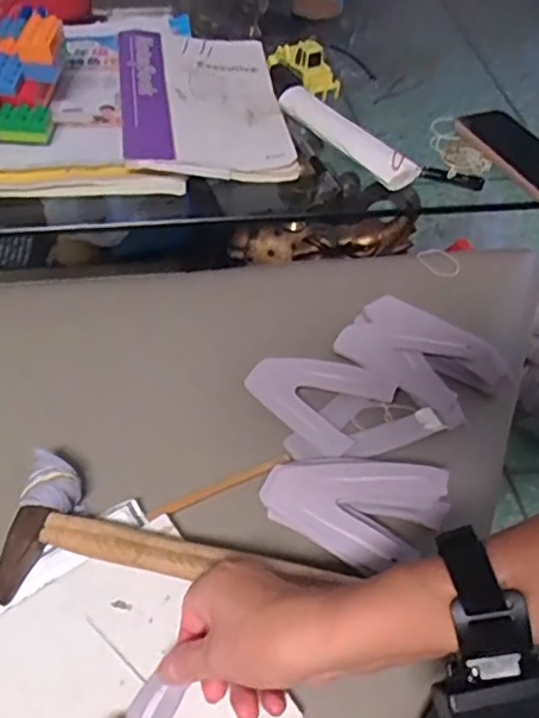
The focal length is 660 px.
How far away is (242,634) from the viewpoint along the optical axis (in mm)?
345

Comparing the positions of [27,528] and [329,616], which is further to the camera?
[27,528]

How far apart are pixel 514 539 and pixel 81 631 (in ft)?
0.895

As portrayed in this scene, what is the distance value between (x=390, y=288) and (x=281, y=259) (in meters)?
0.239

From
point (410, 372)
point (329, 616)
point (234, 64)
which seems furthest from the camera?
point (234, 64)

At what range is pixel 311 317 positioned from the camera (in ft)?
2.204

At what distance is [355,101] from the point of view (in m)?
0.865

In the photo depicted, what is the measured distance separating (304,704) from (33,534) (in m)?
0.211

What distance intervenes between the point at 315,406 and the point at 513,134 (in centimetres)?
42.2

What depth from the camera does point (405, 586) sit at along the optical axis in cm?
33.0

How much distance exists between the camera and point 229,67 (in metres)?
0.794

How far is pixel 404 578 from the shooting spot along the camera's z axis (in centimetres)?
33.4

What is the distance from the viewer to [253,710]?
371 millimetres

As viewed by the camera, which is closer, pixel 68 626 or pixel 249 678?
pixel 249 678

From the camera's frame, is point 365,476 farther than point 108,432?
No

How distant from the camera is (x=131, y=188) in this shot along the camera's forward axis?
666 millimetres

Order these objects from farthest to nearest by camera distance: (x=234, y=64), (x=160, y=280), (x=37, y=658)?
(x=234, y=64), (x=160, y=280), (x=37, y=658)

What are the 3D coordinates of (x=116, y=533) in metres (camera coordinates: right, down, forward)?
(-0.103, 0.117, 0.447)

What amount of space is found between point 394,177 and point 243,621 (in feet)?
1.545

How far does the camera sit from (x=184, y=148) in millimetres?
660

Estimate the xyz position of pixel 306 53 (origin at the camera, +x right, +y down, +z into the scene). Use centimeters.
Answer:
(4.5, -36.3, 77.9)

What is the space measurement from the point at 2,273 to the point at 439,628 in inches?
41.28

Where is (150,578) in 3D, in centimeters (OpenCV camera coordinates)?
(-8.0, 14.7, 44.6)
